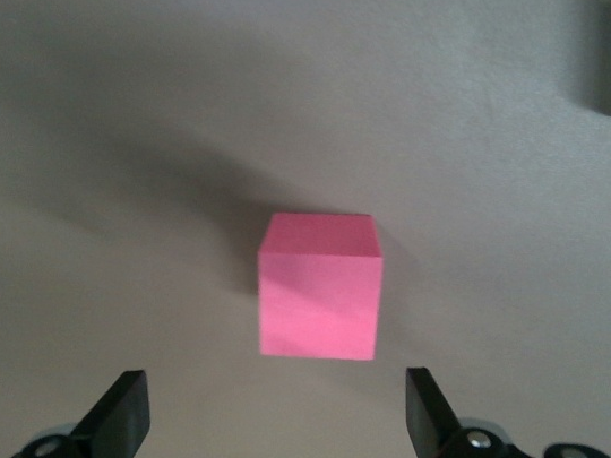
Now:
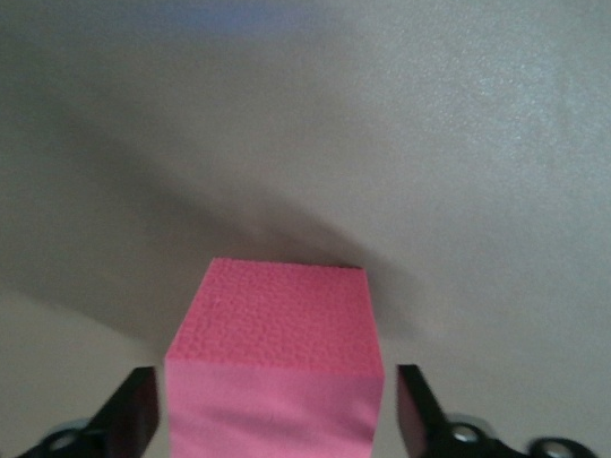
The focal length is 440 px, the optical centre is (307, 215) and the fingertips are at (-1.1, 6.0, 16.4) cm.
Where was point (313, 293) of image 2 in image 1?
[340, 226]
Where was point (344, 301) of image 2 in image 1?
[359, 232]
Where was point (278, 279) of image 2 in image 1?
[318, 221]
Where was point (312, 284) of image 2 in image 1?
[339, 222]
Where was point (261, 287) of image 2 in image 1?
[308, 224]
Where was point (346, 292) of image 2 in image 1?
[361, 225]
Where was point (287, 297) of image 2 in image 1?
[325, 228]
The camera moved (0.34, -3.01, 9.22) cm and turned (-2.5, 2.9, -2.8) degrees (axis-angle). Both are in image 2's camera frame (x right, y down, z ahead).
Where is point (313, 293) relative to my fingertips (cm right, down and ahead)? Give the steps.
In image 1: (340, 226)
Lens distortion: small
Without the rotation = (340, 226) rotated by (2.5, -2.9, 2.8) degrees = (318, 208)
Parallax in y = 208 - 293 = -85 px
Pixels from centre = 208 - 215 = -7 px
Depth = (focal length * move down - pixels from centre * move ahead) / parallax = (440 * (-3.01) - (-7) * 9.22) / (-85) = (-1324.4 - (-64.54)) / (-85) = -1259.86 / (-85) = 14.8 cm
Right of the camera = (x - centre x) * depth / focal length = (313 - 307) * 14.8 / 440 = 0.2 cm
Down from the camera = (y - centre y) * depth / focal length = (293 - 215) * 14.8 / 440 = 2.6 cm
Offset = (right, down, depth) - fingertips = (0.2, 2.6, 14.8) - (-1.1, 6.0, 16.4) = (1.3, -3.4, -1.6) cm
Between the fingers? no
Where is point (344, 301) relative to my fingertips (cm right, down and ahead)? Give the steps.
In image 1: (359, 232)
Lens distortion: small
Without the rotation = (359, 232) rotated by (2.5, -2.9, 2.8) degrees = (336, 215)
Parallax in y = 215 - 301 = -86 px
Pixels from centre = 215 - 215 = 0 px
Depth = (focal length * move down - pixels from centre * move ahead) / parallax = (440 * (-3.01) - 0 * 9.22) / (-86) = (-1324.4 - 0) / (-86) = -1324.4 / (-86) = 15.4 cm
Right of the camera = (x - centre x) * depth / focal length = (344 - 307) * 15.4 / 440 = 1.3 cm
Down from the camera = (y - centre y) * depth / focal length = (301 - 215) * 15.4 / 440 = 3.0 cm
Offset = (right, down, depth) - fingertips = (1.3, 3.0, 15.4) - (-1.1, 6.0, 16.4) = (2.4, -3.0, -1.0) cm
Between the fingers? no
